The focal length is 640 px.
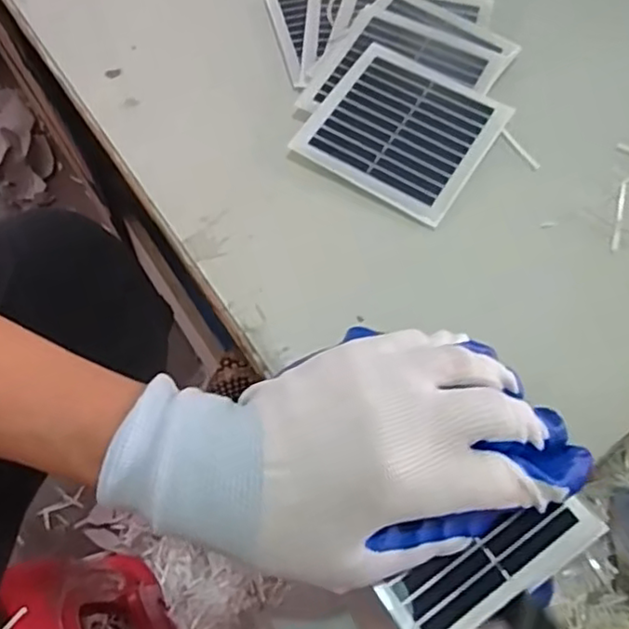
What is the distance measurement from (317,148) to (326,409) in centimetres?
17.8

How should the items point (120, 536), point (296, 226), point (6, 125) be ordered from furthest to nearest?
point (6, 125)
point (120, 536)
point (296, 226)

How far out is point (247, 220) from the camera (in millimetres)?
349

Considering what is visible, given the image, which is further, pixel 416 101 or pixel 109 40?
pixel 109 40

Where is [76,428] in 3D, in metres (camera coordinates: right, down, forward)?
(-0.093, 0.044, 0.247)

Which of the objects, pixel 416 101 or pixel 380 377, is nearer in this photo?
pixel 380 377

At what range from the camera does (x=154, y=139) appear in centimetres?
86.4

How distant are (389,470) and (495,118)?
234 millimetres

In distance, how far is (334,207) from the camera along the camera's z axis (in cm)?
35.9

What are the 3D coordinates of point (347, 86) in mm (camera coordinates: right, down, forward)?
(19, -138, 384)

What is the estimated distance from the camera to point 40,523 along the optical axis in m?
1.019

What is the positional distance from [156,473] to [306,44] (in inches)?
11.42

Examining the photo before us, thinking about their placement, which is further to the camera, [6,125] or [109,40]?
[6,125]

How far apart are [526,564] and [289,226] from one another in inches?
7.56

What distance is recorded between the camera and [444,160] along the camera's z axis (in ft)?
1.198

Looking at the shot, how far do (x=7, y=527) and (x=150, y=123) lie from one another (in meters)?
0.581

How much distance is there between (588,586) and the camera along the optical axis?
0.723m

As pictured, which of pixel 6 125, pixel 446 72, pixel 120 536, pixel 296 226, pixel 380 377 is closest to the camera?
pixel 380 377

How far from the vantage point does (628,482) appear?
77.3cm

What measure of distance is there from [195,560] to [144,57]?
697 mm

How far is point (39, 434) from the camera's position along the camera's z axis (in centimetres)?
24.7

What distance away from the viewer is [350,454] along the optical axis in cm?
23.8

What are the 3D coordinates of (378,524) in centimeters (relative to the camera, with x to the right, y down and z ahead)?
(2.1, 7.3, 23.6)
